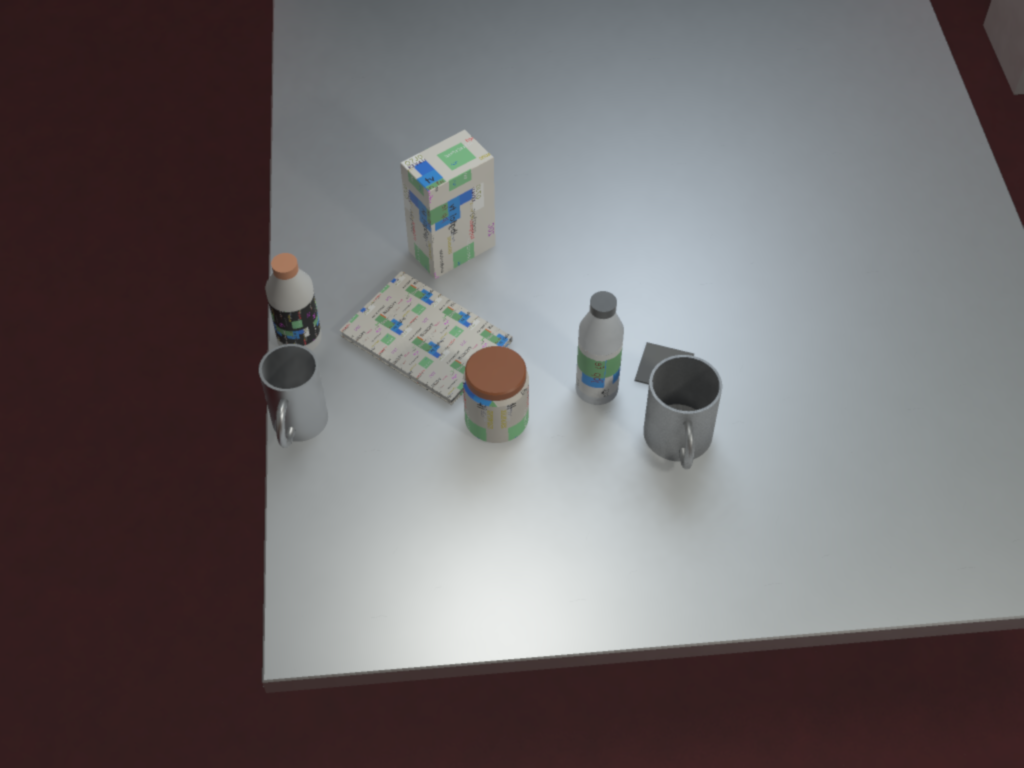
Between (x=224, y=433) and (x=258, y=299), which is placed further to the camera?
(x=258, y=299)

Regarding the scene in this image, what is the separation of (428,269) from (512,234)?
0.126 m

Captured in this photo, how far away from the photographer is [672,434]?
158.2cm

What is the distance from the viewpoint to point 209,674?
8.116 feet

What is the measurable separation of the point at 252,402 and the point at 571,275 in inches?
47.38

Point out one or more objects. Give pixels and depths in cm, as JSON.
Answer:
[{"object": "jar", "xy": [496, 394], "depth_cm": 156.1}, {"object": "mug", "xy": [298, 404], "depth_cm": 158.4}]

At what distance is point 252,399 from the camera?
2826mm

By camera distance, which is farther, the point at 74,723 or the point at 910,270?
the point at 74,723

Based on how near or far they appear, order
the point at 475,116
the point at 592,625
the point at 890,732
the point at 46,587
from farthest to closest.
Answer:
the point at 46,587
the point at 890,732
the point at 475,116
the point at 592,625

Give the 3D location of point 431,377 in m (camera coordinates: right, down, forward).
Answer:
(-0.096, -0.008, 1.683)

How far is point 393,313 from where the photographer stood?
5.712ft

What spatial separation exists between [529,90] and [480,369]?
0.580 meters

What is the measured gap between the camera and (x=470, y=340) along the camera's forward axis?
171.6 cm

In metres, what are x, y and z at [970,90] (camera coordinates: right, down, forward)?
(1.095, -0.701, 3.354)

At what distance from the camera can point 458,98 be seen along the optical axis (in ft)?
6.516

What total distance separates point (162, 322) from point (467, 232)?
136.2cm

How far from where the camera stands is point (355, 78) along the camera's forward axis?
6.600 feet

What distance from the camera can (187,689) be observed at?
2.457 m
